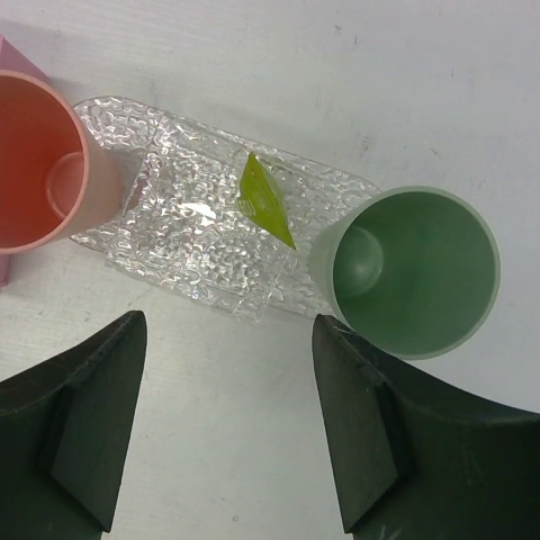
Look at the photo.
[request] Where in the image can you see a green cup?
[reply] (417, 271)
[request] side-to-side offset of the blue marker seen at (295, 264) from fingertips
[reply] I can't tell, because I don't see any blue marker.
